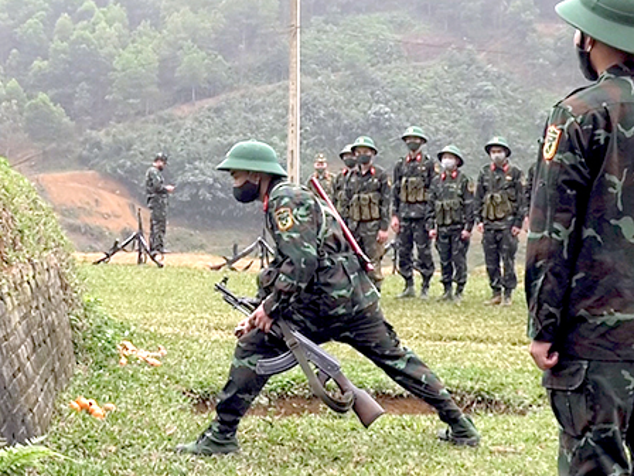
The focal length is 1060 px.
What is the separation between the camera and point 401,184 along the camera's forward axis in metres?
15.0

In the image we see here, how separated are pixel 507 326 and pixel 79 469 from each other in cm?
762

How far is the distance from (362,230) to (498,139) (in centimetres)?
216

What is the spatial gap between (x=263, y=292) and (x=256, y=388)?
0.53 m

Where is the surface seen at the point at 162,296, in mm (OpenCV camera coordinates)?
(-2134, 809, 14536)

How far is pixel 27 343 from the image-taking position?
612 cm

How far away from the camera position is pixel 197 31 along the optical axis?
71.5 metres

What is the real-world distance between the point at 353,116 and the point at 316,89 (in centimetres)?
481

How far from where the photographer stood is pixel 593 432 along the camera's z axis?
3680 mm

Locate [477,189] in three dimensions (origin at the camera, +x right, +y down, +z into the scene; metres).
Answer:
(2.15, -0.65, 14.27)

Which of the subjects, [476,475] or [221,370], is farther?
[221,370]

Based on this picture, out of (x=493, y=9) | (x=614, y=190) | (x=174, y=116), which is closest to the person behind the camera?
(x=614, y=190)

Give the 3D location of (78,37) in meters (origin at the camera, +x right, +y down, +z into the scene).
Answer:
(-15.33, -12.88, 67.46)

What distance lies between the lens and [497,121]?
6159 centimetres

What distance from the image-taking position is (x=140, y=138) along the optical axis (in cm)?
6156

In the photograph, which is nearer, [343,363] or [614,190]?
[614,190]

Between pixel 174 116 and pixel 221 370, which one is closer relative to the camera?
pixel 221 370

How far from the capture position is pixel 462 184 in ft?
48.5

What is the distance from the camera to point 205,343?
1012cm

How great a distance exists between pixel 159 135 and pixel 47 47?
1540cm

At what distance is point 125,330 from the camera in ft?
33.1

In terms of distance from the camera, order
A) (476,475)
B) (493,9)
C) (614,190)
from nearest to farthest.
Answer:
(614,190)
(476,475)
(493,9)

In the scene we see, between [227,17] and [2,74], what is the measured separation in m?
16.2
